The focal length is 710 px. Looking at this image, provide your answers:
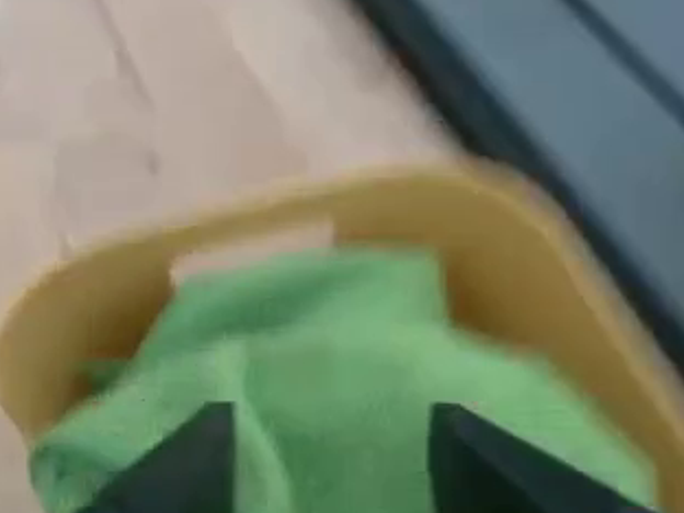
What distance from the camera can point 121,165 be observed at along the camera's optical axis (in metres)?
0.284

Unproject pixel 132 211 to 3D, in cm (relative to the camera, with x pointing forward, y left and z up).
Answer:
(27.0, 8.1, 1.7)

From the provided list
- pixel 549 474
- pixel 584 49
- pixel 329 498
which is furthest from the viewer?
pixel 584 49

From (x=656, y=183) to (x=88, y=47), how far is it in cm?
132.0

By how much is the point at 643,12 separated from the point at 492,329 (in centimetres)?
176.8

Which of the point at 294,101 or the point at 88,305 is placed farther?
the point at 294,101

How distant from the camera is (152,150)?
290 mm

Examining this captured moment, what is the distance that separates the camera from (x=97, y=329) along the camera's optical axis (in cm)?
17.5

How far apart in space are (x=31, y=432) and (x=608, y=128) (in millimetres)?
1510

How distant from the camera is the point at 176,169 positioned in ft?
0.936

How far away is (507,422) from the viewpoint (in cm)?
13.2

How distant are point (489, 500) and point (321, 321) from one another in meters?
0.078

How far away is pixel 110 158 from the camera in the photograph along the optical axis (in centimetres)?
28.4

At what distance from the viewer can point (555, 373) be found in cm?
18.9

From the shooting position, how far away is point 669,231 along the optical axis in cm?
136.6

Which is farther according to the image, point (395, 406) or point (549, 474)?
point (395, 406)

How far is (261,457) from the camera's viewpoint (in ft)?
0.426

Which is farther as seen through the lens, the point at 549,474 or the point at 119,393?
the point at 119,393

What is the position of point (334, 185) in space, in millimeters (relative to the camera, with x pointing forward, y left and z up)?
(185, 3, 18)

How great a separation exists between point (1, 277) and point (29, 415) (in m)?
0.105

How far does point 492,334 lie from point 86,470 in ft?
0.393

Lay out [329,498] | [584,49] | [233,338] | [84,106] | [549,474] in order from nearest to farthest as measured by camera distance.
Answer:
[549,474] < [329,498] < [233,338] < [84,106] < [584,49]

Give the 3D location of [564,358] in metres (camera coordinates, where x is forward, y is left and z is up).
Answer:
(0.186, -0.056, -0.026)
